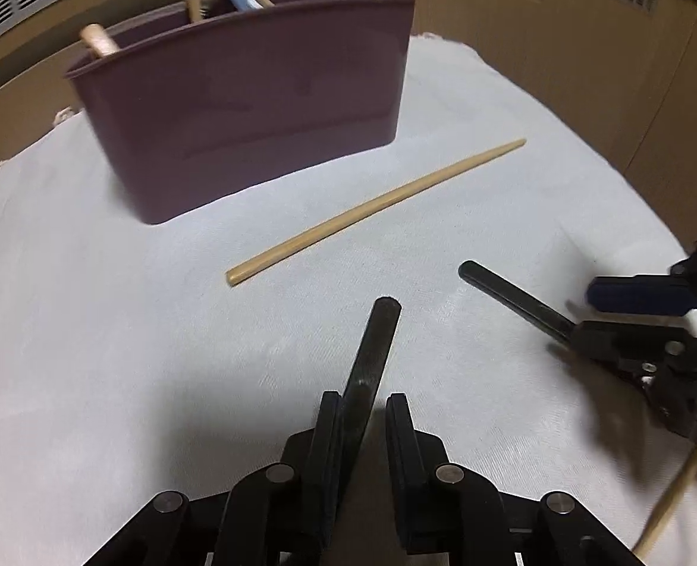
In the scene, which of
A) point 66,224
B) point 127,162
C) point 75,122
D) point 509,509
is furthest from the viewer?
point 75,122

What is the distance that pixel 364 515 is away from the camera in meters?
0.114

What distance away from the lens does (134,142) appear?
0.148m

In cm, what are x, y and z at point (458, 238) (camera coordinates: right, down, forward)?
(5.9, -2.4, 19.0)

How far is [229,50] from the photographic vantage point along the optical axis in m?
0.138

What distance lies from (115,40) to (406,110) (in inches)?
8.62

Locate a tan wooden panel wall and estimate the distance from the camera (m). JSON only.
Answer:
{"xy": [568, 52], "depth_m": 0.431}

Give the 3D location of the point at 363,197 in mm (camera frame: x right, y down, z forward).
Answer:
(8, -49, 206)

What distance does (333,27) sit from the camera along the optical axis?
15.2 centimetres

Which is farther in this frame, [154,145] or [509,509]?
[154,145]

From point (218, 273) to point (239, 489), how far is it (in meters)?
0.121

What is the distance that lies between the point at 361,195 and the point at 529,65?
45.8cm

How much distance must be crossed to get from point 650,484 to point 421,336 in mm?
143

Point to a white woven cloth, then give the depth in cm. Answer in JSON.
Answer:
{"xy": [92, 319], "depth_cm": 15.6}

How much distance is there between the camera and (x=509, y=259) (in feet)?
0.601

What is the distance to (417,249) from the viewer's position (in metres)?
0.185

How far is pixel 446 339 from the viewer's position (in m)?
0.156

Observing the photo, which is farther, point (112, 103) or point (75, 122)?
point (75, 122)

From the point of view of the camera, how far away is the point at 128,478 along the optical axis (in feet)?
0.378
